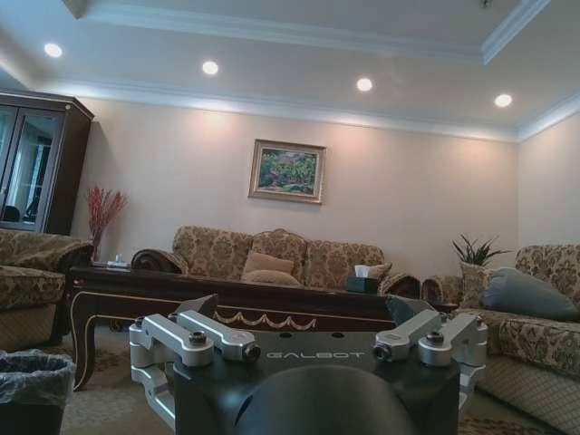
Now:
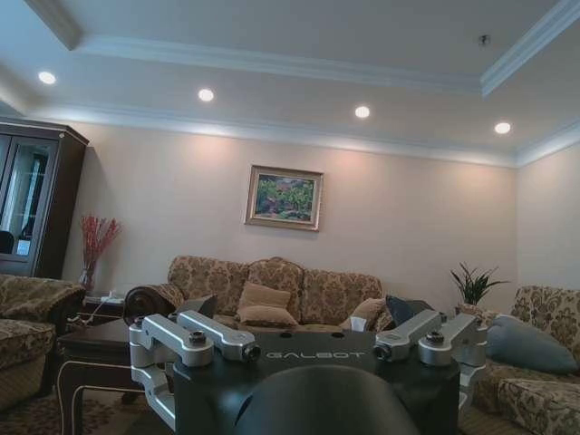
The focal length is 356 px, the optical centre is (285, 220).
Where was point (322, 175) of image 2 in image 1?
[324, 149]
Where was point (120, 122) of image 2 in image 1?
[125, 97]
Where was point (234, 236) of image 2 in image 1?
[238, 209]
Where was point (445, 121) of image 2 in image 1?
[446, 94]
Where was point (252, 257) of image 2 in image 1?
[255, 229]
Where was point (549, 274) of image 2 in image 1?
[550, 243]
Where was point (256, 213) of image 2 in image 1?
[259, 186]
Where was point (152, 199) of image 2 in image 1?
[157, 173]
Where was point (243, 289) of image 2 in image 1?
[247, 258]
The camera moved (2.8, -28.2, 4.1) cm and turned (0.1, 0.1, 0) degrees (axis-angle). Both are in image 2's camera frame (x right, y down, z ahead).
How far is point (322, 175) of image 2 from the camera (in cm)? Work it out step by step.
Same point in image 1: (324, 149)
Lens distortion: small
Corrected for the turn = (324, 149) rotated by (-0.1, -0.1, 0) degrees = (323, 150)
Shift in y = 150 − 175 = -25 px
Pixels from centre = 150 − 220 = -70 px
Depth = (focal length × move down − pixels from centre × move ahead) / shift = (356 × (-28.2) − (-70) × 4.1) / (-25) = (-10039.2 − (-287)) / (-25) = -9752.2 / (-25) = 390.1 cm
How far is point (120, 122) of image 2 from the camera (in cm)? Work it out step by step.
Same point in image 1: (125, 97)
Lens distortion: small
Corrected for the turn = (125, 97) rotated by (-0.1, -0.1, 0) degrees = (124, 98)
Shift in y = 98 − 122 = -24 px
Pixels from centre = 98 − 220 = -122 px
Depth = (focal length × move down − pixels from centre × move ahead) / shift = (356 × (-28.2) − (-122) × 4.1) / (-24) = (-10039.2 − (-500.2)) / (-24) = -9539 / (-24) = 397.5 cm
